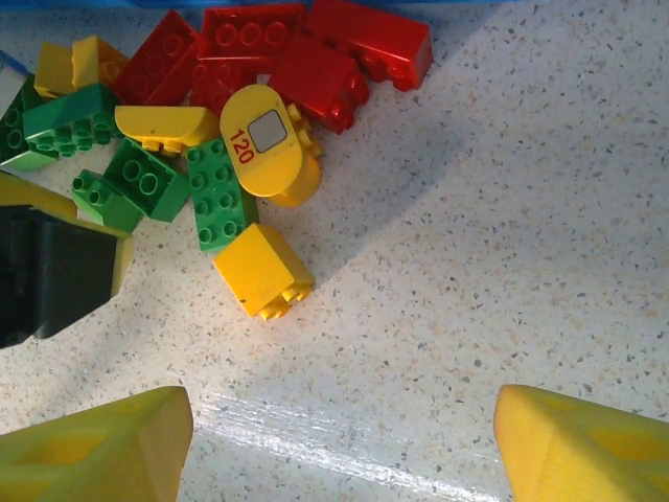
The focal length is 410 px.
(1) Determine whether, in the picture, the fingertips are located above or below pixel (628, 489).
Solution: above
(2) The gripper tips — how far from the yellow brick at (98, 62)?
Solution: 0.27 meters
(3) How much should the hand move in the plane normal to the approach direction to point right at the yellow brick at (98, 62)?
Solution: left: 0.15 meters and up: 0.07 meters
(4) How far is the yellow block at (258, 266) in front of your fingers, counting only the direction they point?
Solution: 0.12 meters
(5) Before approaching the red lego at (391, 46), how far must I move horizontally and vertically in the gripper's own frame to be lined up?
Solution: right: 0.02 meters and up: 0.08 meters
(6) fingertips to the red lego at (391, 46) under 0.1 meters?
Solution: no
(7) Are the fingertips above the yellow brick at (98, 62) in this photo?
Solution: no
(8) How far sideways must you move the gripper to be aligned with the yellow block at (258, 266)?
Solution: left: 0.04 meters
